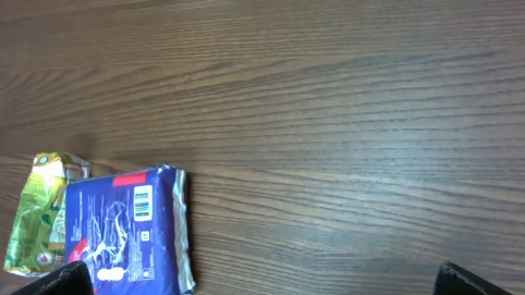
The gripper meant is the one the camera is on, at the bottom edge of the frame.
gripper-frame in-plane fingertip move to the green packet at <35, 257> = Left 0.248 m, down 0.193 m
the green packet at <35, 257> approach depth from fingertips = 0.227 m
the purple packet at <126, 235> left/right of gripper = Left
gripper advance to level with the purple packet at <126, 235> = 0.197 m
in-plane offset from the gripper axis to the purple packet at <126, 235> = Left 0.127 m, down 0.139 m
